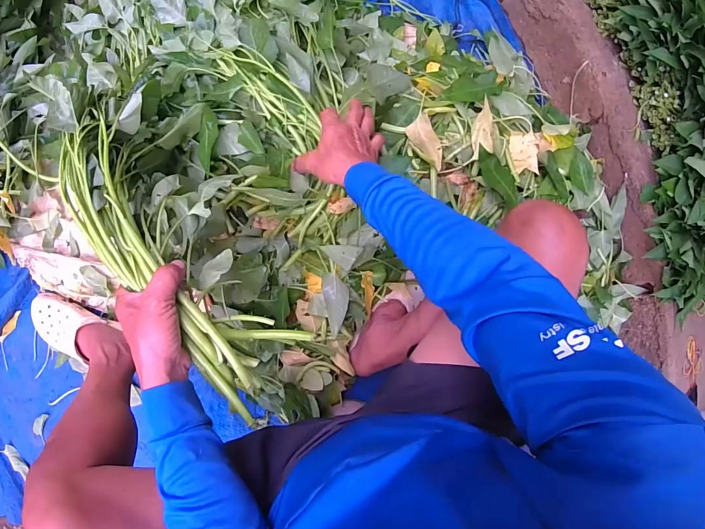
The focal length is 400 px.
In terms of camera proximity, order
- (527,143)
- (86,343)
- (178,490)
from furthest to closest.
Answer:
(527,143)
(86,343)
(178,490)

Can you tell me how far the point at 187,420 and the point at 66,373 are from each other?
1.726 feet

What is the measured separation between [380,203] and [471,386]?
250 millimetres

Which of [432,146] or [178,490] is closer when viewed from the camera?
[178,490]

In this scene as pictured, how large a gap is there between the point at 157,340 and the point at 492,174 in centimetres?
60.1

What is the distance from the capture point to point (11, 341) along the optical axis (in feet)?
2.038

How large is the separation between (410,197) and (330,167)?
0.140m

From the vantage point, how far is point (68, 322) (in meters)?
0.615

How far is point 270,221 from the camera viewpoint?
28.64 inches

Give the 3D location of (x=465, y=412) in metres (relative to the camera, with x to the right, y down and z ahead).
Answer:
(0.140, 0.181, 0.454)

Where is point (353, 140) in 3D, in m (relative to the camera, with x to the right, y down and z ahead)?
(0.003, -0.178, 0.559)

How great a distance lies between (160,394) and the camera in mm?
358

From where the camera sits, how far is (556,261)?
41.2cm

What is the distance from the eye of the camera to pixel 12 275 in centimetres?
62.5

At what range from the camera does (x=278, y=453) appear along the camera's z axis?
508mm

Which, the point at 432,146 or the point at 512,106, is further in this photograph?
the point at 512,106

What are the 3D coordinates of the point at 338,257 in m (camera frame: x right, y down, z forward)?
(-0.023, -0.012, 0.685)

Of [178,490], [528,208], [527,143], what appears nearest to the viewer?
[178,490]

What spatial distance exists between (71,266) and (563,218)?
0.812 metres

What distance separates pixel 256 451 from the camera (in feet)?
1.535

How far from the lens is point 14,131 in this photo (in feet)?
1.983

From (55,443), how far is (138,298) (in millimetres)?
233
